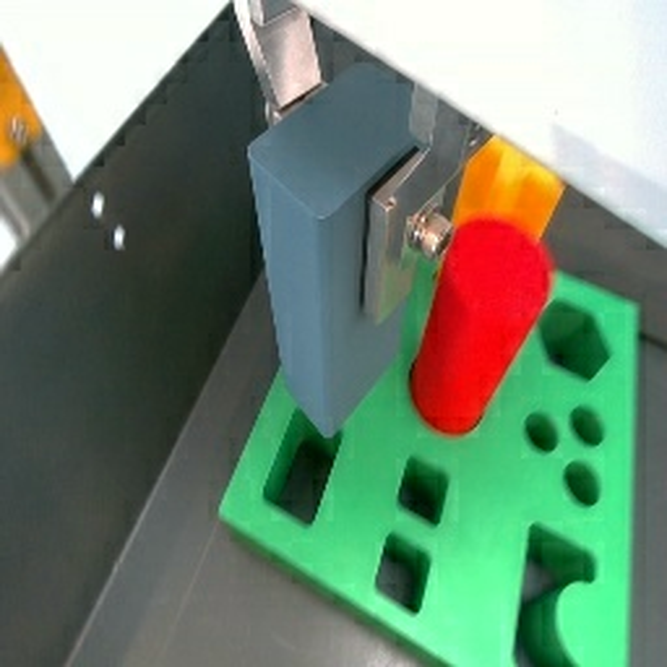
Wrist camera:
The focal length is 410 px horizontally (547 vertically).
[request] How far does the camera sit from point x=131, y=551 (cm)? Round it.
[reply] 28 centimetres
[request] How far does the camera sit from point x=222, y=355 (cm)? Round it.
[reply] 34 centimetres
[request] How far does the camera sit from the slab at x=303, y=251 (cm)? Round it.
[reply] 12 centimetres
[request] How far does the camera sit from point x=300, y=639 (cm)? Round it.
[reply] 26 centimetres
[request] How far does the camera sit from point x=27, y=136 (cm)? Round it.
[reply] 24 centimetres
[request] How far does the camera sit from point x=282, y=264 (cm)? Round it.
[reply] 13 centimetres
